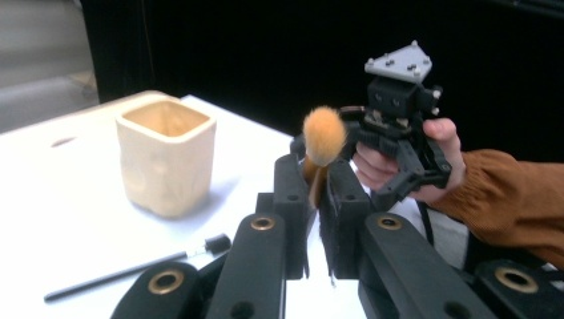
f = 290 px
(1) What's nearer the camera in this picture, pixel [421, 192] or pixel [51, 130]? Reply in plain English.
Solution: Closer: pixel [421, 192]
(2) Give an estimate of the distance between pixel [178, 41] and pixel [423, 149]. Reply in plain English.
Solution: Best guess: 1129 mm.
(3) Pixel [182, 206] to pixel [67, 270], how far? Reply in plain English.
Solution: Around 116 mm.
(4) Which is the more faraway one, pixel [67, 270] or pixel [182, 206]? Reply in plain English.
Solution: Pixel [182, 206] is farther.
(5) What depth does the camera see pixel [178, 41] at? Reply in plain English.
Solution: 1144 mm or so.
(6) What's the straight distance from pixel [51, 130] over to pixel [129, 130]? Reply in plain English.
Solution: It's about 279 mm.
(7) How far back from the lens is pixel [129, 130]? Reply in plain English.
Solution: It's roughly 275 mm from the lens.
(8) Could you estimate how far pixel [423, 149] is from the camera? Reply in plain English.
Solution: I'd estimate 268 mm.
